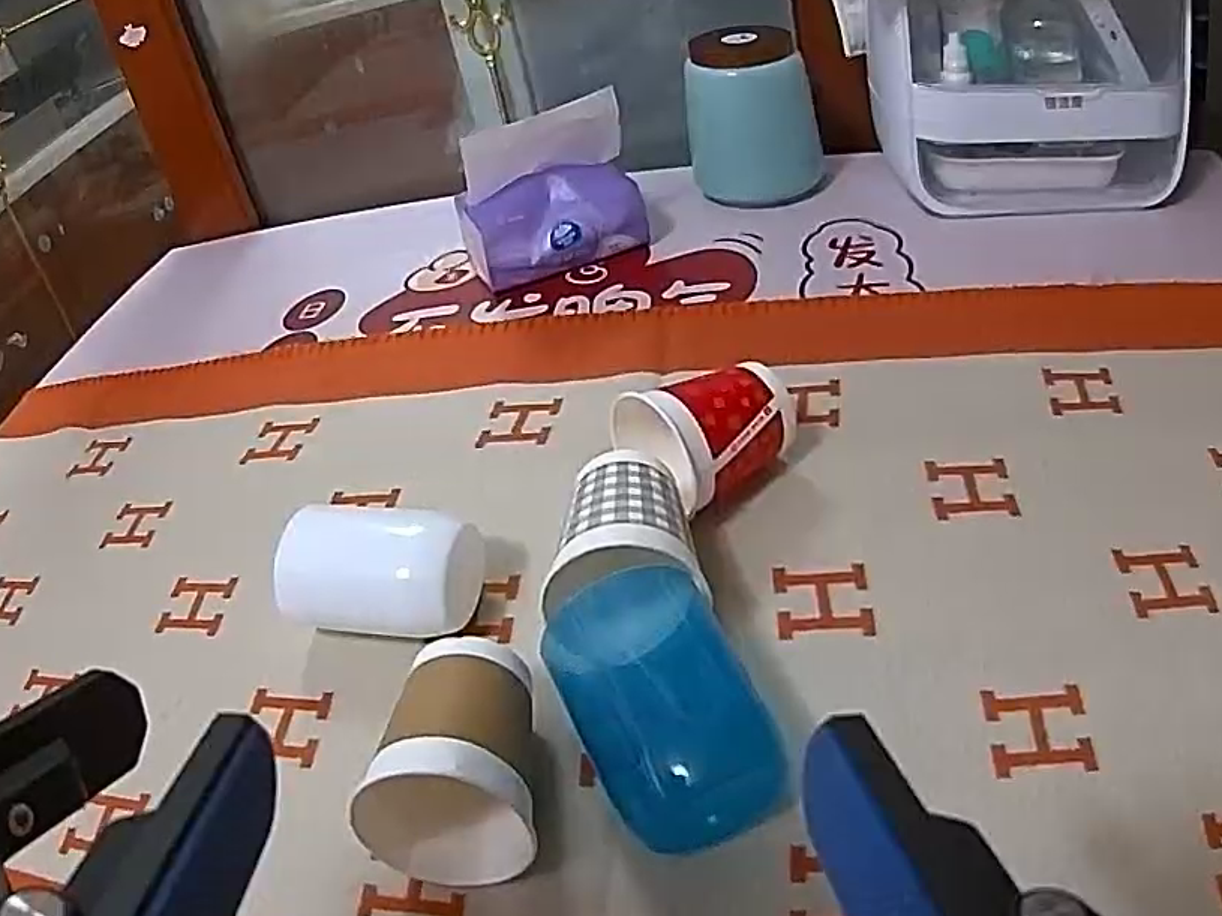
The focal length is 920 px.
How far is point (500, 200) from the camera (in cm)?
68.7
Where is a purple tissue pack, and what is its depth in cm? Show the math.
Location: (548, 221)
Edge pixels: (467, 246), (639, 191)
Apparent span = sqrt((639 - 467)^2 + (246 - 191)^2) = 181 px
True span: about 14.2 cm
Depth = focal length * true span / apparent span = 920 * 14.2 / 181 = 72.2 cm
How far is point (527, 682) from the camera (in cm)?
38.1
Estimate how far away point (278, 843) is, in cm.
37.9
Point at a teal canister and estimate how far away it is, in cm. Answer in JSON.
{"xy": [747, 113], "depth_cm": 67.6}
